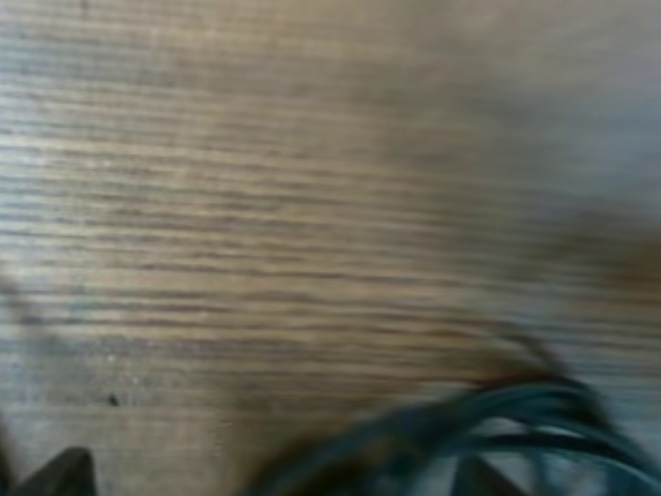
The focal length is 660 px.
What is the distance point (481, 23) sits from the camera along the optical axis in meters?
0.142

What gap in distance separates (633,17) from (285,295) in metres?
0.098

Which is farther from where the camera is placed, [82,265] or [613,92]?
[613,92]

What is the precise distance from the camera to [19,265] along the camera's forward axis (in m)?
0.127

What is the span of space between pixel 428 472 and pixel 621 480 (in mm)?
50

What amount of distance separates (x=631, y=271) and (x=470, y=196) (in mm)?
45

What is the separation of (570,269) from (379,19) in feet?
0.233

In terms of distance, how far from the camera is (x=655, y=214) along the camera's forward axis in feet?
0.518

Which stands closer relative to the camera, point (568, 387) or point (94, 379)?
point (94, 379)

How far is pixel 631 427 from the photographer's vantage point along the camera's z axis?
0.165 m

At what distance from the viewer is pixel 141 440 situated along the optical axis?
0.138m

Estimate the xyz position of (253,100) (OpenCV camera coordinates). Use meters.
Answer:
(-0.016, -0.030, 0.133)

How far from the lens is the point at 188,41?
129mm

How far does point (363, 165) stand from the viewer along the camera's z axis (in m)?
0.140

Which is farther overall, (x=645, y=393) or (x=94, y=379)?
(x=645, y=393)

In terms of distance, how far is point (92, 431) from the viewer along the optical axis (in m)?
0.135

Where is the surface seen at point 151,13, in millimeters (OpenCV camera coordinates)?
(-35, -46, 127)

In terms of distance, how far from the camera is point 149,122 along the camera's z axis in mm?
129

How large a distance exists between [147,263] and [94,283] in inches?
0.45

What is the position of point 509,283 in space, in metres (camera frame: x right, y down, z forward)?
(0.040, 0.008, 0.152)

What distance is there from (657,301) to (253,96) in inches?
4.20
